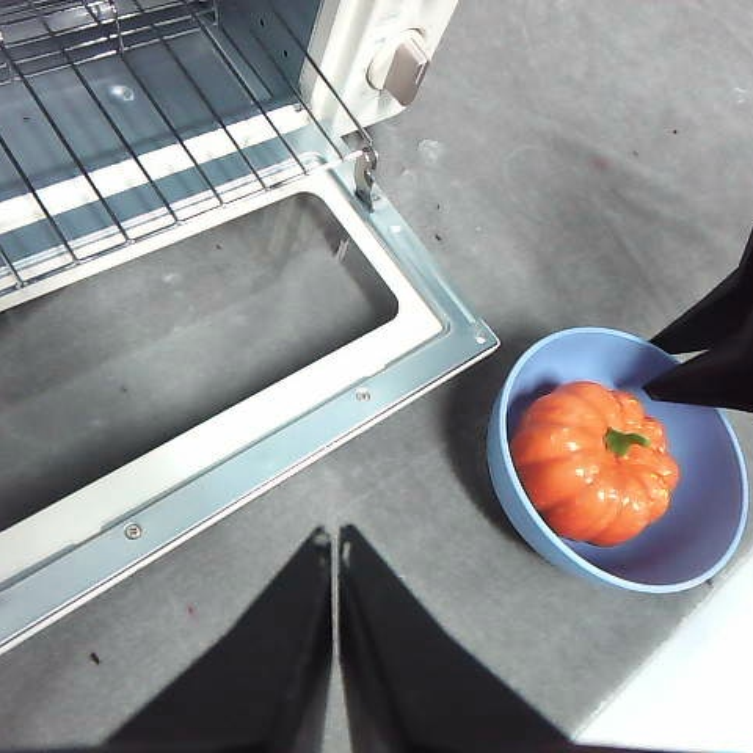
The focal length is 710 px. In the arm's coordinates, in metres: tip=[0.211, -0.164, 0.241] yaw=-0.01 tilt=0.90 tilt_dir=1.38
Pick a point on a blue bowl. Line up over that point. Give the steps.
Blue bowl: at (689, 545)
Going straight down, the gripper lands at: (227, 692)
Gap right in the picture ≈ 0.220 m
Gap up in the picture ≈ 0.068 m
Picture right, in the arm's axes = (cos(yaw), sin(yaw)) = (cos(-0.01), sin(-0.01)) = (1.000, -0.010)
Picture up, in the arm's axes = (-sin(yaw), cos(yaw)) = (0.010, 1.000)
Move = gap right × picture right + gap up × picture up = 0.220 × (1.000, -0.010) + 0.068 × (0.010, 1.000) = (0.221, 0.066) m
New position = tip + move = (0.211, -0.164) + (0.221, 0.066) = (0.432, -0.098) m
Distance to move = √(0.221² + 0.066²) = 0.231 m
Lined up before moving (within 0.02 m)? 0.231 ≥ 0.02, so no
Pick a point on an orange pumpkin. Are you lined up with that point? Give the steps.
Orange pumpkin: at (598, 471)
Going straight down, the gripper lands at: (227, 692)
Gap right in the picture ≈ 0.163 m
Gap up in the picture ≈ 0.094 m
Picture right, in the arm's axes = (cos(yaw), sin(yaw)) = (cos(-0.01), sin(-0.01)) = (1.000, -0.010)
Picture up, in the arm's axes = (-sin(yaw), cos(yaw)) = (0.010, 1.000)
Move = gap right × picture right + gap up × picture up = 0.163 × (1.000, -0.010) + 0.094 × (0.010, 1.000) = (0.164, 0.092) m
New position = tip + move = (0.211, -0.164) + (0.164, 0.092) = (0.375, -0.072) m
Distance to move = √(0.164² + 0.092²) = 0.188 m
Lined up (within 0.02 m)? 0.188 ≥ 0.02, so no
